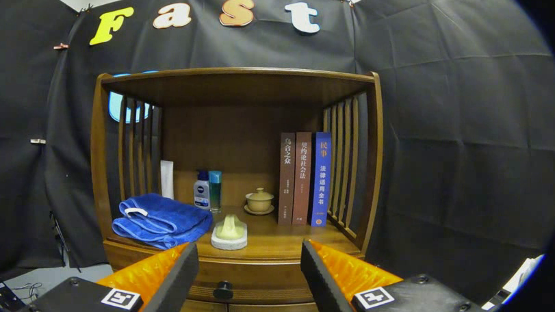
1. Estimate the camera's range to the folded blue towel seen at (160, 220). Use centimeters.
about 39.3 cm
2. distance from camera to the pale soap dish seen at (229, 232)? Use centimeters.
about 40.4 cm
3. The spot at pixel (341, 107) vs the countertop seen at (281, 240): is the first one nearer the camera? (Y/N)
N
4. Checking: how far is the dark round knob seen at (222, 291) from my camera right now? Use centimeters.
about 31.6 cm
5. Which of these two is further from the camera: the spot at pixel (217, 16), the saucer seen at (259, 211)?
the spot at pixel (217, 16)
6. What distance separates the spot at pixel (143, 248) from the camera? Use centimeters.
about 34.8 cm
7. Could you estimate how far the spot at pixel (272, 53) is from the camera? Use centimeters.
about 104.9 cm
